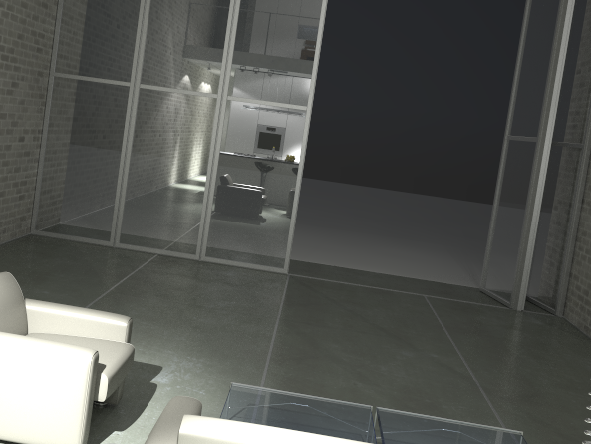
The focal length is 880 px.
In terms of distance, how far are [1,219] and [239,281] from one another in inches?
109

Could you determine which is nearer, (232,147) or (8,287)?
(8,287)

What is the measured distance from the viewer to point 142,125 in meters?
10.6

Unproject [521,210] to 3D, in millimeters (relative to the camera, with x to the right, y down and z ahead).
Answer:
(2669, -148, 10751)

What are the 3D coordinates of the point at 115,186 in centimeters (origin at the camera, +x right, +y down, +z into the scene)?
(-221, -44, 1071)

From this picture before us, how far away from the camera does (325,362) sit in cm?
696

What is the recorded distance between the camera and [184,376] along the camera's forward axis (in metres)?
6.01

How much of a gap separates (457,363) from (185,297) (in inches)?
103

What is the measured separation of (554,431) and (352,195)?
20.6 m

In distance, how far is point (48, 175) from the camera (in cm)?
1072

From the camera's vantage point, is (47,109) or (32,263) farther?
(47,109)

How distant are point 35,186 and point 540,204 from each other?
607cm

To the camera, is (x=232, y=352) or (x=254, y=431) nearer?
(x=254, y=431)

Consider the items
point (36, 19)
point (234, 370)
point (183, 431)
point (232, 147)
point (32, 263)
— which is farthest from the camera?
point (232, 147)

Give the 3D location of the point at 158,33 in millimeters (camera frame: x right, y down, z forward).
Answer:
(-1646, -2274, 10498)

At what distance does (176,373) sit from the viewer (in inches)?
238

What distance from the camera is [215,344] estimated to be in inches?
274

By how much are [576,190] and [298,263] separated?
3.54 m

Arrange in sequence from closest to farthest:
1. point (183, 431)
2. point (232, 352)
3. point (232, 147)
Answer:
point (183, 431), point (232, 352), point (232, 147)

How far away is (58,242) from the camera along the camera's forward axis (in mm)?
10505

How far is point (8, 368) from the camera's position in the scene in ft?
14.1

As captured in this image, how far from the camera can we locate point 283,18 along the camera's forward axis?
10.4m

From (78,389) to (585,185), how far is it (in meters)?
7.75
